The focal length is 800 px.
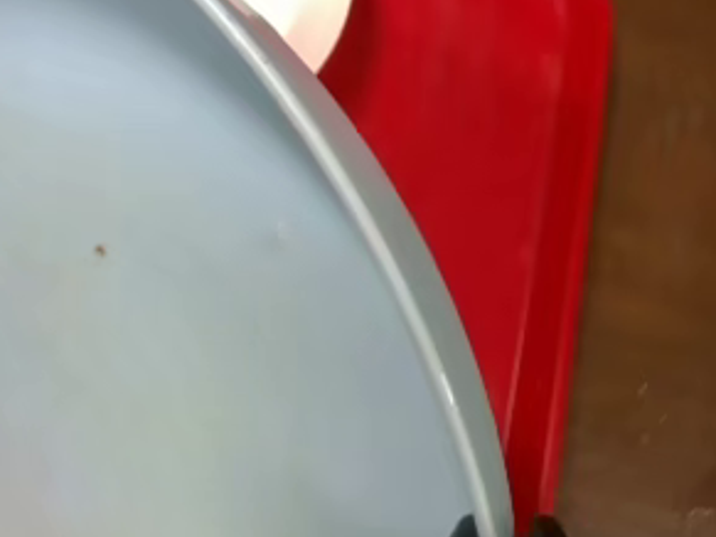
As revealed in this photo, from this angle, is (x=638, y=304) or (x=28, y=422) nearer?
(x=28, y=422)

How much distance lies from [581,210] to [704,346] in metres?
0.08

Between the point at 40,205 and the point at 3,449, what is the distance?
42mm

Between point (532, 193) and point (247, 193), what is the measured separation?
0.22m

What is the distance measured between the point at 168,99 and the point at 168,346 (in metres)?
0.04

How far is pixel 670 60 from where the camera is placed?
35.5 centimetres

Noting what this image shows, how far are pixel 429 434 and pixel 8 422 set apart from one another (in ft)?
0.25

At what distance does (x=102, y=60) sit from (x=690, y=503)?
266 mm

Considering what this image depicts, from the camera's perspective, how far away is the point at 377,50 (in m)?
0.32

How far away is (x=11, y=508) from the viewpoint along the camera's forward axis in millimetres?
145

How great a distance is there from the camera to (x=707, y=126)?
348 millimetres

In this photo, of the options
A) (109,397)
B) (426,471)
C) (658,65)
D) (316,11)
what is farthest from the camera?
(658,65)

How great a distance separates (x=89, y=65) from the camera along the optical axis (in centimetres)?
12.0

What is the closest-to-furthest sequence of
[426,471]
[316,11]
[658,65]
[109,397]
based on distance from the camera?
[426,471] < [109,397] < [316,11] < [658,65]

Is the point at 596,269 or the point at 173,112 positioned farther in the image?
the point at 596,269

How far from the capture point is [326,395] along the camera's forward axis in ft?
0.37

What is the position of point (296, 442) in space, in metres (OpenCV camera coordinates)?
(-0.008, 0.024, 0.115)

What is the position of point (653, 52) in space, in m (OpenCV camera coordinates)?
(0.137, -0.101, 0.353)

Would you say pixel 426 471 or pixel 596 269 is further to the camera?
pixel 596 269

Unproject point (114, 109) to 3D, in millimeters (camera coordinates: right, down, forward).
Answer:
(-33, -22, 120)

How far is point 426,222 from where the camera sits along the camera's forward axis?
0.30 m

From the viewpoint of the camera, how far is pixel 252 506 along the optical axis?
0.12 metres

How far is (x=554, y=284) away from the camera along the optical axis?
0.30 m
